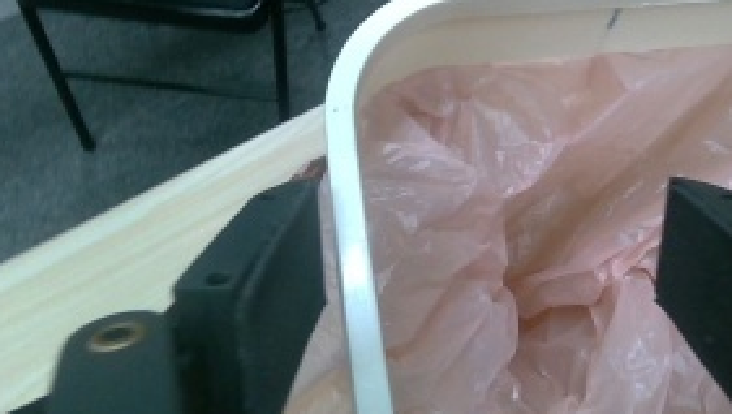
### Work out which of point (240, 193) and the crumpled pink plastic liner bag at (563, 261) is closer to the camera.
the crumpled pink plastic liner bag at (563, 261)

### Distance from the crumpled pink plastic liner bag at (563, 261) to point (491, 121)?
6.7 centimeters

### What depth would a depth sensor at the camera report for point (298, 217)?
9.0 centimeters

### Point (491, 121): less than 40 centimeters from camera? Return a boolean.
true

